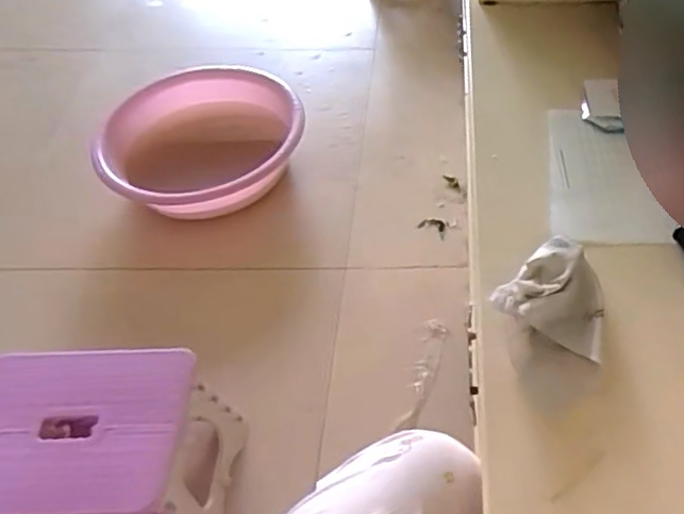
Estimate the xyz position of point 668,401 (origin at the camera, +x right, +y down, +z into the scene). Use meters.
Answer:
(0.285, 0.127, 0.553)

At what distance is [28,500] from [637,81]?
2.564 ft

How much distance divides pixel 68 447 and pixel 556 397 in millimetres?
494

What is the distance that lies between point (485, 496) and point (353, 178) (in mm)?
727

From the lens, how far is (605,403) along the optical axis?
0.569 metres

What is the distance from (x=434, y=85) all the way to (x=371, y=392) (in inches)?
26.63

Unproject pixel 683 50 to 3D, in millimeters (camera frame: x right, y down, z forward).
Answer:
(395, -238, 692)

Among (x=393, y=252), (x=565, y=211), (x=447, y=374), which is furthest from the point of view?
(x=393, y=252)

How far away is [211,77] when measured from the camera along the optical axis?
1.252 metres

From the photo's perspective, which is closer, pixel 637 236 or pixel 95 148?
pixel 637 236

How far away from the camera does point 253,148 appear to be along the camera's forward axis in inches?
51.37

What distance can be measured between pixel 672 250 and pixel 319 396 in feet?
1.727

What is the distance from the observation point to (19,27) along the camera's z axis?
1.578 meters

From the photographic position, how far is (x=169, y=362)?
793mm

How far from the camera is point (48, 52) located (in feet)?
5.009

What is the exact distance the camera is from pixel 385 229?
1.126m

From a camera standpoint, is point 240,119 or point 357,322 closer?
point 357,322

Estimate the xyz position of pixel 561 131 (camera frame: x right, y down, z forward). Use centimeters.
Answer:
(28.0, -16.0, 79.8)

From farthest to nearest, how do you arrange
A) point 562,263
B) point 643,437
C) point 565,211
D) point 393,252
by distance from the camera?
point 393,252
point 565,211
point 562,263
point 643,437

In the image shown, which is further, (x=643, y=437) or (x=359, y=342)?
(x=359, y=342)

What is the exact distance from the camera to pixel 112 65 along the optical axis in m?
1.496

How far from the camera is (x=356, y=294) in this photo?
106.1 cm

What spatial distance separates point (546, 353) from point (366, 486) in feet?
0.643
